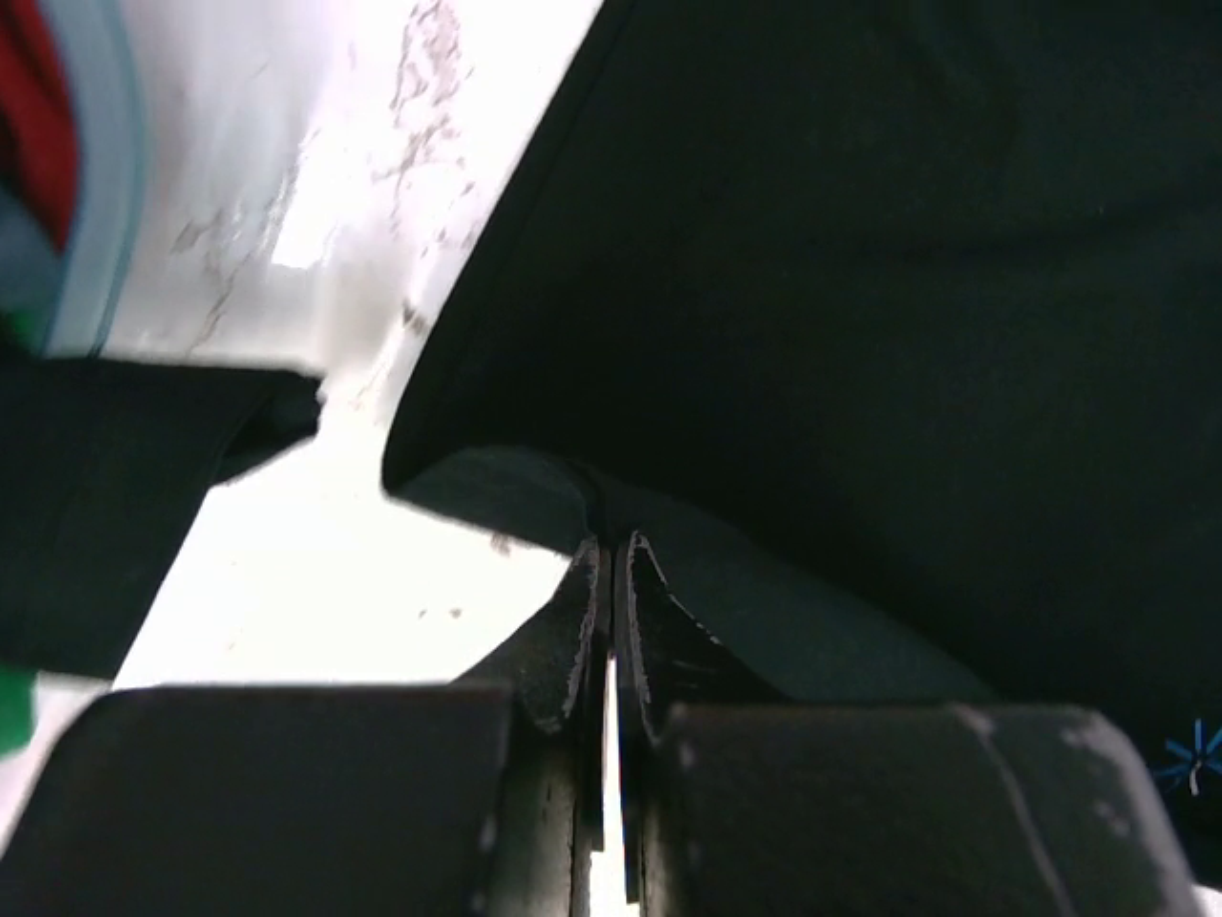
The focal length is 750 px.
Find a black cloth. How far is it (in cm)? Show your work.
Pixel: (117, 449)
Edges: (142, 620), (161, 365)
Size in pixels = sqrt((161 - 142)^2 + (620 - 365)^2) = 256 px
Actual size ≈ 5.7 cm
Depth = focal length * actual size / size in pixels = 750 * 5.7 / 256 = 16.7 cm
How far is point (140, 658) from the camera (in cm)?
27.0
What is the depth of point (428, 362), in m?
0.25
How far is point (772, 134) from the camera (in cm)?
24.6
